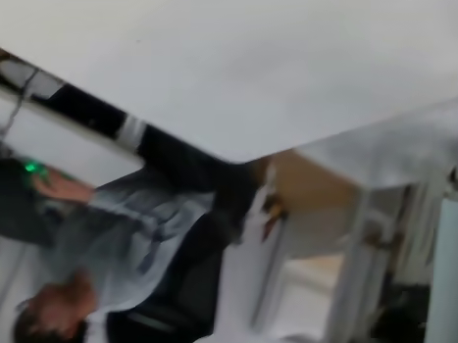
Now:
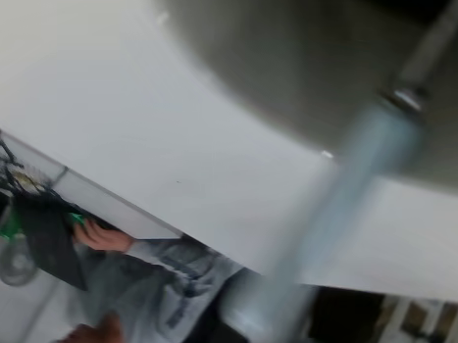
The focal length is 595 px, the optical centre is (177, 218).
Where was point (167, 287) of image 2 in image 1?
[134, 235]
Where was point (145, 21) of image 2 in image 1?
out of view
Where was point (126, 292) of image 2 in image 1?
[92, 247]
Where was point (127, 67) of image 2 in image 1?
out of view
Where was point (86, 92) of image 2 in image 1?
out of view
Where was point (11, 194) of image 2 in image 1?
out of view
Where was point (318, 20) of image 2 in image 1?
out of view
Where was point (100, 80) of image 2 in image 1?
out of view
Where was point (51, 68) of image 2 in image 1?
out of view
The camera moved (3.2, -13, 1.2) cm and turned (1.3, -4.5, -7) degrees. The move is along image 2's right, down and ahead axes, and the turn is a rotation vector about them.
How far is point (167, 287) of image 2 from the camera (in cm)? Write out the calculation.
Same point in image 1: (134, 235)
Lens distortion: small
Without the rotation = (134, 235) rotated by (-1.3, 4.5, 7) degrees = (178, 246)
Disparity in y = 246 - 287 = -41 px
Pixels from centre = 246 - 218 = 28 px
Depth = (focal length · move down - pixels from centre · move ahead) / disparity = (595 · (-13) - 28 · 1.2) / (-41) = (-7735 - 33.6) / (-41) = -7768.6 / (-41) = 189.5 cm
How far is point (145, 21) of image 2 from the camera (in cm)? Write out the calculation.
Same point in image 1: out of view, so can't triangulate
Estimated depth ≈ 30.5 cm
